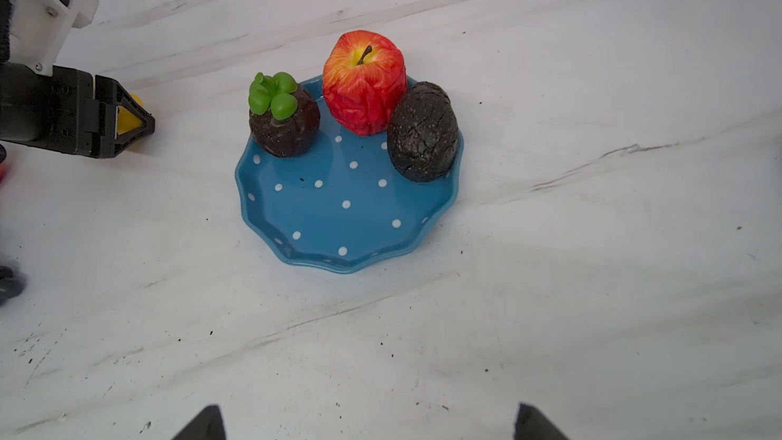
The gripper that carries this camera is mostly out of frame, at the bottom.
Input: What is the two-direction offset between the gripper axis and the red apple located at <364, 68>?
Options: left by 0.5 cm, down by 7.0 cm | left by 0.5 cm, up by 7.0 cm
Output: left by 0.5 cm, up by 7.0 cm
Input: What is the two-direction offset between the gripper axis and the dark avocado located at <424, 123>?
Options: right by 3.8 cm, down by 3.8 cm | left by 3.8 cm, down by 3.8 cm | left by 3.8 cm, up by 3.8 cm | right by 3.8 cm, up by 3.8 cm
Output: right by 3.8 cm, up by 3.8 cm
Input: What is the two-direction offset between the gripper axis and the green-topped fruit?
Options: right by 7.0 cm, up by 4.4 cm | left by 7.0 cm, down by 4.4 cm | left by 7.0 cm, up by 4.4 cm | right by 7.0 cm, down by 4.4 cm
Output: left by 7.0 cm, up by 4.4 cm
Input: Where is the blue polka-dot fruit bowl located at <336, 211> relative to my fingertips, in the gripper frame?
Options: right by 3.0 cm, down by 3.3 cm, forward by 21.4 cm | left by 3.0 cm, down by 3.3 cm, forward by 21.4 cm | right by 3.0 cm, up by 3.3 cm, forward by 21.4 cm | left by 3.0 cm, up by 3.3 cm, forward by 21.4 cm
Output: left by 3.0 cm, down by 3.3 cm, forward by 21.4 cm
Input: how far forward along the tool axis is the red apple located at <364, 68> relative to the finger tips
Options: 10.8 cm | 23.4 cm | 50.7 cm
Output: 23.4 cm
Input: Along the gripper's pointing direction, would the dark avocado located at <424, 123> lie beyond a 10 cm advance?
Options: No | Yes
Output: Yes
